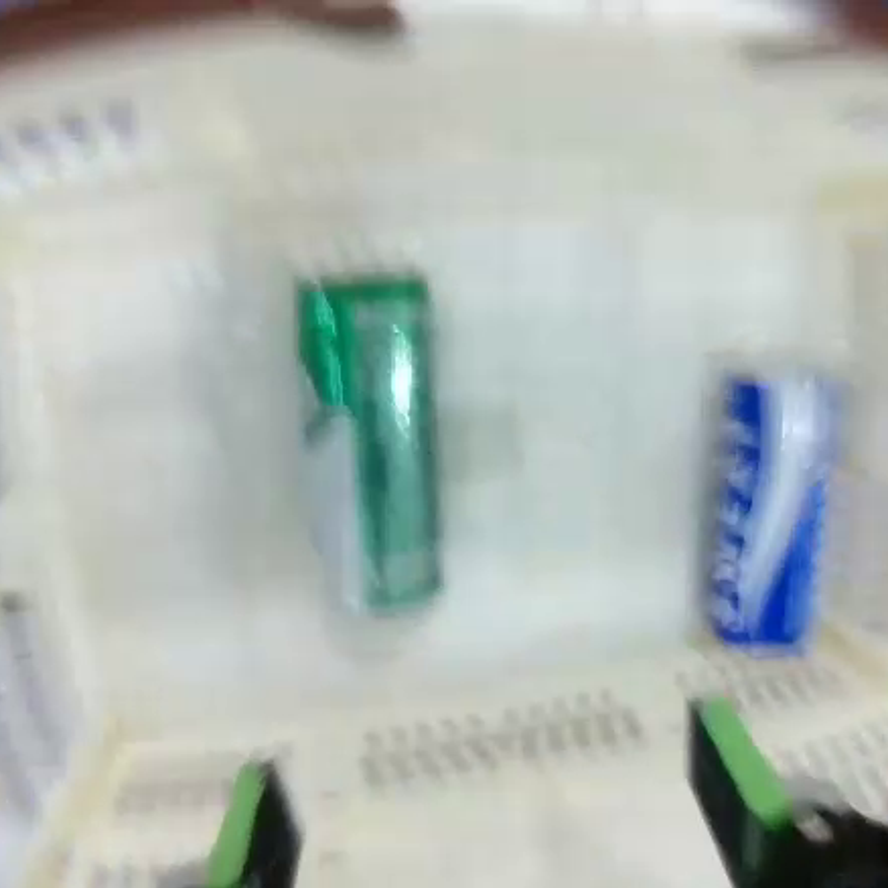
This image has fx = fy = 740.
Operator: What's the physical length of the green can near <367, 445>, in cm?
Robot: Along its longest axis, the green can near <367, 445> measures 12.7 cm.
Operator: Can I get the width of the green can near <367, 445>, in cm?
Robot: The green can near <367, 445> has a width of 4.8 cm.
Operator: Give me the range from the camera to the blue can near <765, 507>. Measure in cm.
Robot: The estimated depth of the blue can near <765, 507> from the camera is 30.5 cm.
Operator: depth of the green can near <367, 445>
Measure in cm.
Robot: The depth at the green can near <367, 445> is 26.6 cm.
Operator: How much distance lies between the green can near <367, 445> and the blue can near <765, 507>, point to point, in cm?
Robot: Straight-line distance, the green can near <367, 445> to the blue can near <765, 507>: 17.5 cm.
